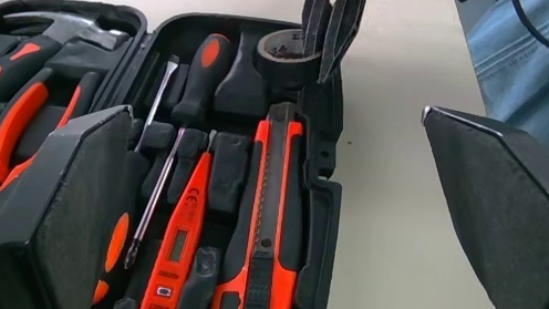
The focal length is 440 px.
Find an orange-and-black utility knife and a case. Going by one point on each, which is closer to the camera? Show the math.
Orange-and-black utility knife: at (262, 255), depth: about 21.4 cm
Case: at (12, 296), depth: about 6.0 cm
Depths: 6.0 < 21.4
Answer: case
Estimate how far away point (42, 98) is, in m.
0.29
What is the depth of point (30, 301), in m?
0.06
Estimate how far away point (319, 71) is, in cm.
29.0
